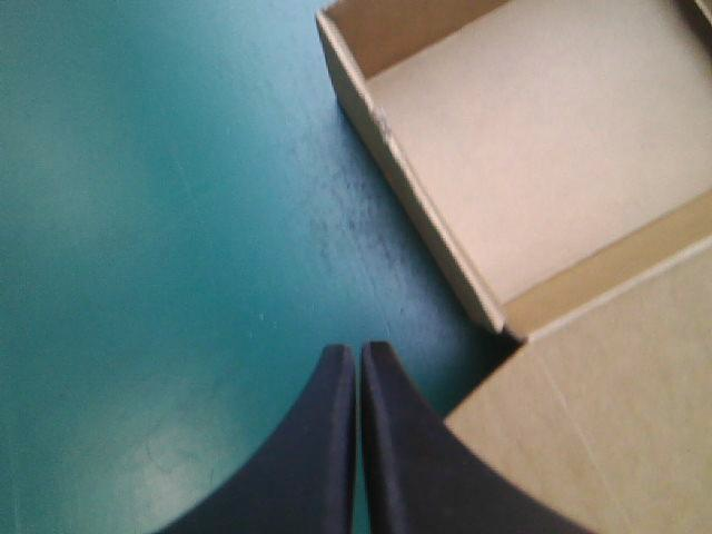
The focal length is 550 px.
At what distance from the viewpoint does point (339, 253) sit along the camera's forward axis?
36.4cm

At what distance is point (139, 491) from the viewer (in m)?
0.346

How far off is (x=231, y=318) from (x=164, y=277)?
2.13 inches

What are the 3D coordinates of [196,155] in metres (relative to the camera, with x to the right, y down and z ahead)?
(-0.107, -0.058, 0.381)

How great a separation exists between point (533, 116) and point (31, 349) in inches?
14.42

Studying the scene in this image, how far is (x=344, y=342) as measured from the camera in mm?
354

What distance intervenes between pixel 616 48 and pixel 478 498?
386 mm

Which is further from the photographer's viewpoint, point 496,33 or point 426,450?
point 496,33

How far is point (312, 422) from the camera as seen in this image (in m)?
0.084

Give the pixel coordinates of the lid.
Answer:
[601, 413]

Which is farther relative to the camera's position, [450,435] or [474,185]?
[474,185]

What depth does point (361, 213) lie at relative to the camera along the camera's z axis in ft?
1.205

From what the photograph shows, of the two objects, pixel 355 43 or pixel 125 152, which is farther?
pixel 125 152

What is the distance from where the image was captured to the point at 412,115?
0.376 meters

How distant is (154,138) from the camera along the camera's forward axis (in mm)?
385

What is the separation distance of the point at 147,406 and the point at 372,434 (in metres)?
0.306

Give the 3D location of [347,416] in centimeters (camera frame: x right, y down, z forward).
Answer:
(-0.1, 2.8, 8.8)

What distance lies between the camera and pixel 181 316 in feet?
1.189
